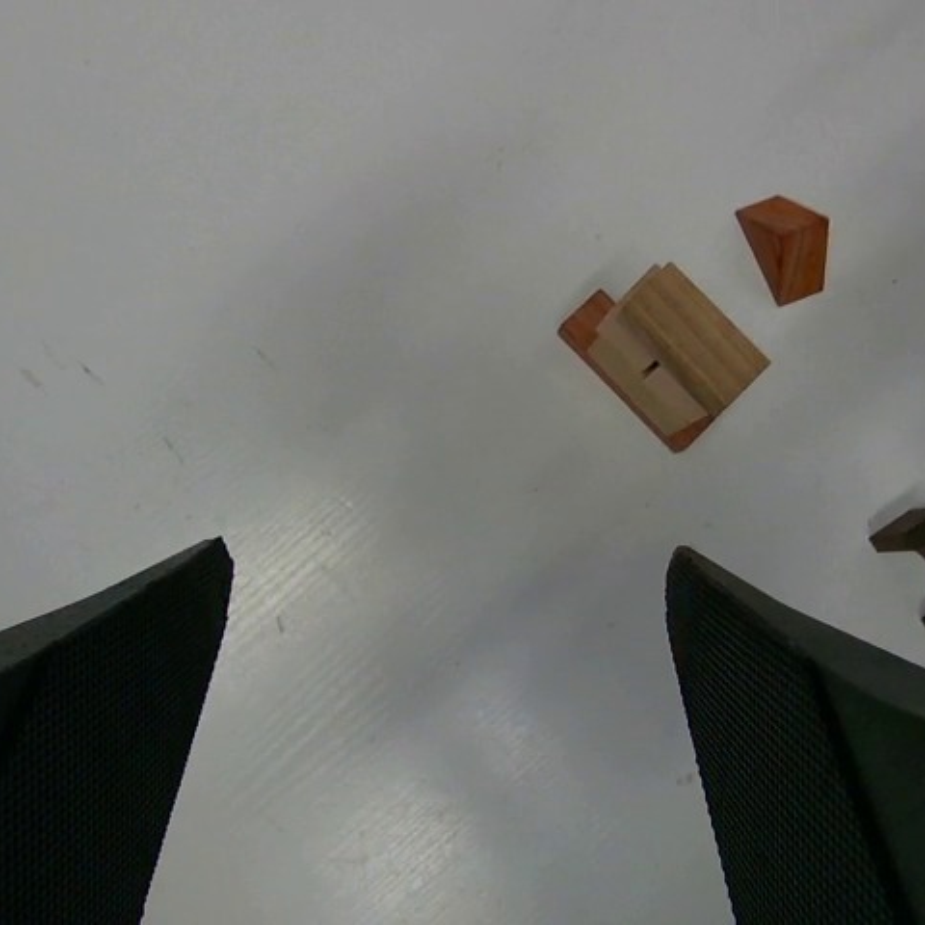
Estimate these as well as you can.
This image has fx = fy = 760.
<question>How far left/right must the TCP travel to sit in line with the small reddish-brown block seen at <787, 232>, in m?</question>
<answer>0.164 m right, roughly.</answer>
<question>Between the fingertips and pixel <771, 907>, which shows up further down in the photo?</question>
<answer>In the photo, pixel <771, 907> appears further down.</answer>
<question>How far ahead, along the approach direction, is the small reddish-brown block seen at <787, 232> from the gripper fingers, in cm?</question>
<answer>Something like 25.9 cm.</answer>
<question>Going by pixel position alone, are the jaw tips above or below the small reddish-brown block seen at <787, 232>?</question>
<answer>In the image, the jaw tips are below the small reddish-brown block seen at <787, 232>.</answer>
